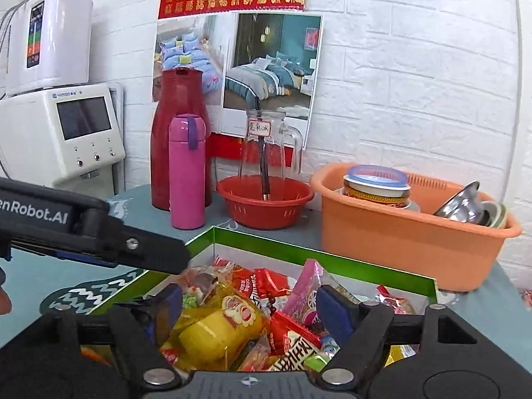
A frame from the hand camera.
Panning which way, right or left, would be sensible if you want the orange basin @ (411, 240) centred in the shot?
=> right
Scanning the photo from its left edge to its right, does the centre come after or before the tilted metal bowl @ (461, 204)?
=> before
